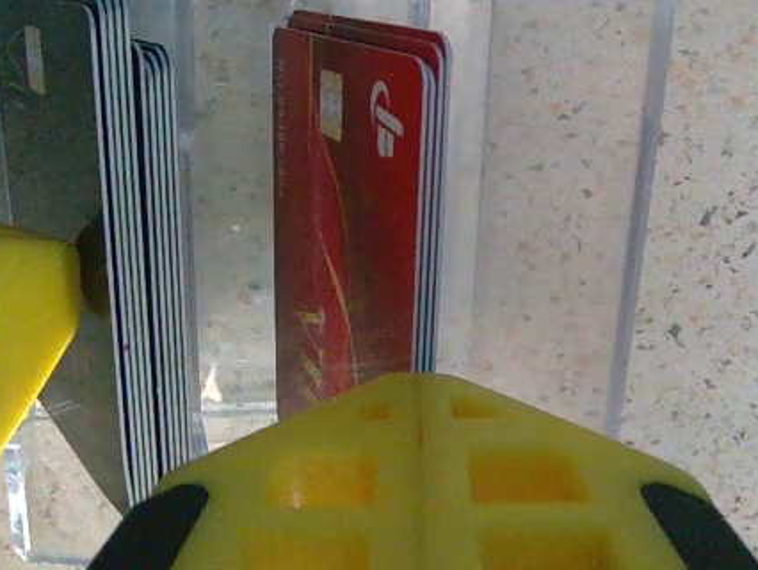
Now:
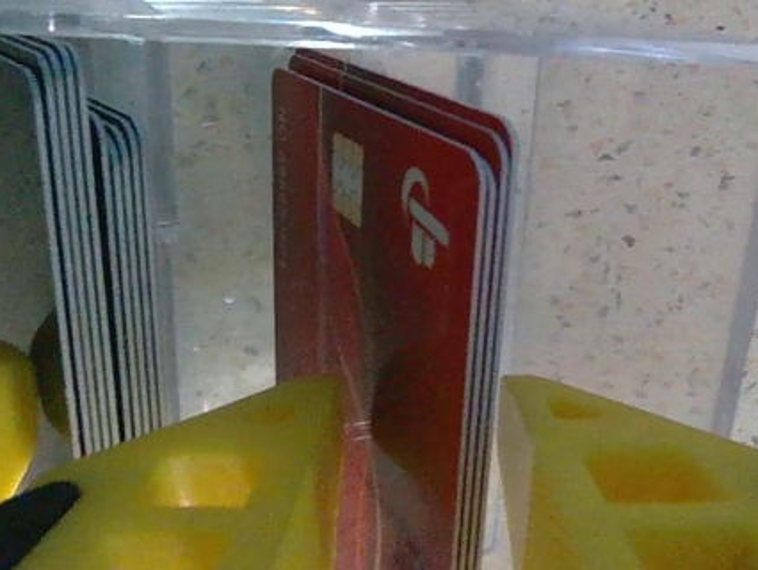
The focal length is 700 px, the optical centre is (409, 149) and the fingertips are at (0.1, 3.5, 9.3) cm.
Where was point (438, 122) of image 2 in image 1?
[394, 42]
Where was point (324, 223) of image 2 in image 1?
[314, 148]
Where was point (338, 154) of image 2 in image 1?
[324, 86]
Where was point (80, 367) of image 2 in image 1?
[119, 248]
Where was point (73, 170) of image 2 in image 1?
[118, 85]
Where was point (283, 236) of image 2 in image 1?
[281, 168]
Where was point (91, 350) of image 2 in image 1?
[128, 234]
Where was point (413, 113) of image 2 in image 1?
[377, 40]
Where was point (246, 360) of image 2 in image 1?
[249, 294]
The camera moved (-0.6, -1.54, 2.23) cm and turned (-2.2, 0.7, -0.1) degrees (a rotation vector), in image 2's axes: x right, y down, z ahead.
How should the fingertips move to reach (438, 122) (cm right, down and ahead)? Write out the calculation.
In image 1: (394, 42)
Lens distortion: small
Without the rotation = (394, 42) rotated by (2.2, -0.7, 0.1) degrees = (386, 14)
Parallax in y = 14 − 122 = -108 px
Pixels from centre = 14 − 149 = -135 px
Depth = (focal length × move down − pixels from centre × move ahead) ÷ parallax = (700 × (-1.54) − (-135) × 2.23) ÷ (-108) = (-1078 − (-301.05)) ÷ (-108) = -776.95 ÷ (-108) = 7.2 cm
Right of the camera = (x − centre x) × depth ÷ focal length = (438 − 409) × 7.2 ÷ 700 = 0.3 cm
Down from the camera = (y − centre y) × depth ÷ focal length = (122 − 149) × 7.2 ÷ 700 = -0.3 cm
From the fingertips = (right, down, depth) − fingertips = (0.3, -0.3, 7.2) − (0.1, 3.5, 9.3) = (0.2, -3.8, -2.1) cm
Between the fingers? no
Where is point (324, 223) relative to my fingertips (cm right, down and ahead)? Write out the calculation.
In image 1: (314, 148)
Lens distortion: small
Without the rotation = (314, 148) rotated by (2.2, -0.7, 0.1) degrees = (305, 121)
Parallax in y = 121 − 223 = -102 px
Pixels from centre = 121 − 149 = -28 px
Depth = (focal length × move down − pixels from centre × move ahead) ÷ parallax = (700 × (-1.54) − (-28) × 2.23) ÷ (-102) = (-1078 − (-62.44)) ÷ (-102) = -1015.56 ÷ (-102) = 10.0 cm
Right of the camera = (x − centre x) × depth ÷ focal length = (324 − 409) × 10.0 ÷ 700 = -1.2 cm
Down from the camera = (y − centre y) × depth ÷ focal length = (223 − 149) × 10.0 ÷ 700 = 1.1 cm
From the fingertips = (right, down, depth) − fingertips = (-1.2, 1.1, 10.0) − (0.1, 3.5, 9.3) = (-1.3, -2.4, 0.7) cm
Between the fingers? no
